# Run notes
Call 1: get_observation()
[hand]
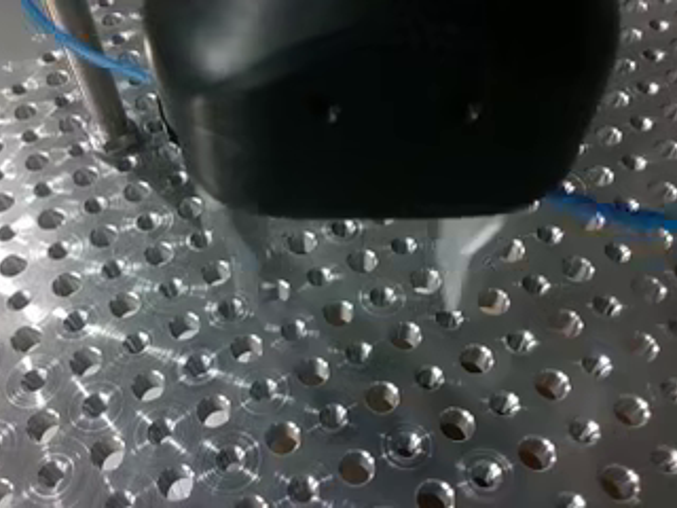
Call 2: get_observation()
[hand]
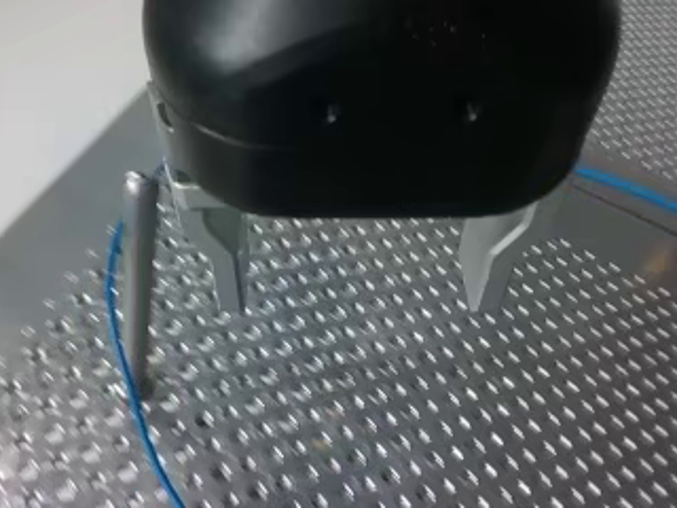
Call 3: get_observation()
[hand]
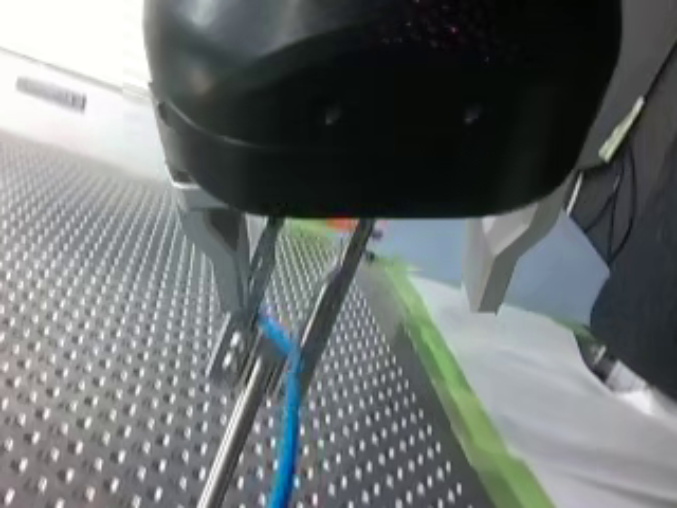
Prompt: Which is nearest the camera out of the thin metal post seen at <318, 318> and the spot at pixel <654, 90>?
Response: the thin metal post seen at <318, 318>

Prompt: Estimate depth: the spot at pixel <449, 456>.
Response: around 42.3 centimeters

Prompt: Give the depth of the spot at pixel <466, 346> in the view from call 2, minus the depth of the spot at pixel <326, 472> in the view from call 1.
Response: 25.0 centimeters

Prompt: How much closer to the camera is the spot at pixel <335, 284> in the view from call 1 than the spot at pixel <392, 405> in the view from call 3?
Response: 27.0 centimeters

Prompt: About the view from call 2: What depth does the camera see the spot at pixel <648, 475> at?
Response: around 38.6 centimeters

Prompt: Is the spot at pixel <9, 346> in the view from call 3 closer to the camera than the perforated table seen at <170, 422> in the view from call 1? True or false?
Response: false

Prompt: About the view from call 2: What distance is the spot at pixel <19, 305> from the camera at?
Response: around 34.0 centimeters

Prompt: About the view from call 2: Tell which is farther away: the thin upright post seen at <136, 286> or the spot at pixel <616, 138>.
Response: the spot at pixel <616, 138>

